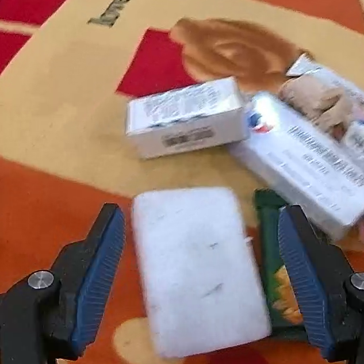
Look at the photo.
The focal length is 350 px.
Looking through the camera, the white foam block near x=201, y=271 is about 17.1 cm away.
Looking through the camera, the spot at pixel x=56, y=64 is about 27.2 cm away.
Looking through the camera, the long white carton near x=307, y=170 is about 20.5 cm away.
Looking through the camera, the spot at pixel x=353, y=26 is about 34.8 cm away.
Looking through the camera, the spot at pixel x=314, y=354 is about 17.9 cm away.
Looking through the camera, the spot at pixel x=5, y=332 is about 6.5 cm away.
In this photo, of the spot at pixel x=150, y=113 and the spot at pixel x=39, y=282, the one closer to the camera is the spot at pixel x=39, y=282.
